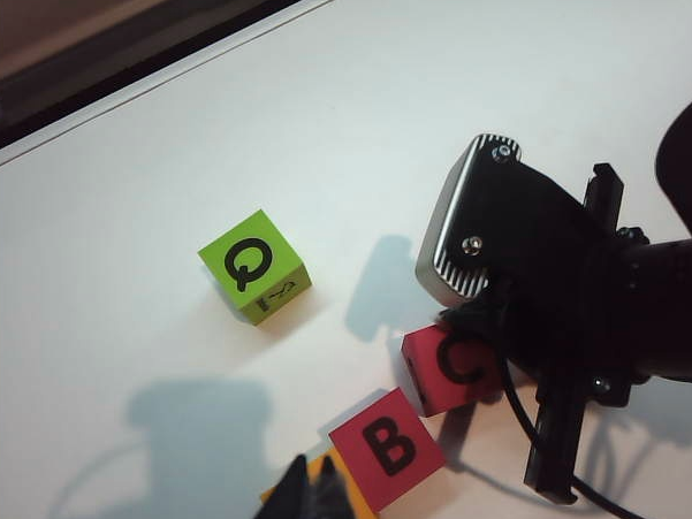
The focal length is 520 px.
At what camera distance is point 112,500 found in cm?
35.0

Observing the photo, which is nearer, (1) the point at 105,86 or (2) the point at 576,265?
(2) the point at 576,265

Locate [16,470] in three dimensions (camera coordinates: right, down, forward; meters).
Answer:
(-0.224, 0.143, 0.361)

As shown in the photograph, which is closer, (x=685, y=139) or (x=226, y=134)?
(x=685, y=139)

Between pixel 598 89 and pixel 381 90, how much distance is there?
178 millimetres

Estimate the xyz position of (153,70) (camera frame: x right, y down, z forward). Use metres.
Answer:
(-0.166, -0.164, 0.464)

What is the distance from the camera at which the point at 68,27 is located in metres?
0.483

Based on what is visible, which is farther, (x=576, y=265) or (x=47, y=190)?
(x=47, y=190)

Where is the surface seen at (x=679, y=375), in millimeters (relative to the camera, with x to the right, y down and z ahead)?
(131, 46, 201)

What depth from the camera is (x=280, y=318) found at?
38.4cm

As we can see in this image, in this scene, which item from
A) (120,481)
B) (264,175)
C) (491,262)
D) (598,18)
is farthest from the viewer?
(598,18)

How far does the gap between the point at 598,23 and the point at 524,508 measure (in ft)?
1.302

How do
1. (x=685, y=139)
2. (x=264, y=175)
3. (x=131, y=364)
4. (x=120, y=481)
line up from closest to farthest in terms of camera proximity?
(x=685, y=139), (x=120, y=481), (x=131, y=364), (x=264, y=175)

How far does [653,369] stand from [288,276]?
21.7 cm

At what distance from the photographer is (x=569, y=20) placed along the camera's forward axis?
0.454m

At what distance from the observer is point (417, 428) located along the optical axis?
0.304 m

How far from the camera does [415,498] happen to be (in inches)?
13.29

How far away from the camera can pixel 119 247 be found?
411 mm

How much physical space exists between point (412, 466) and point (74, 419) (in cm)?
23.8

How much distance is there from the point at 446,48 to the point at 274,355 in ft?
0.970

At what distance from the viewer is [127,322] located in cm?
39.0

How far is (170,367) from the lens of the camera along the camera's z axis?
377 mm

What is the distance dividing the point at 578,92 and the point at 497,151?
0.270 meters
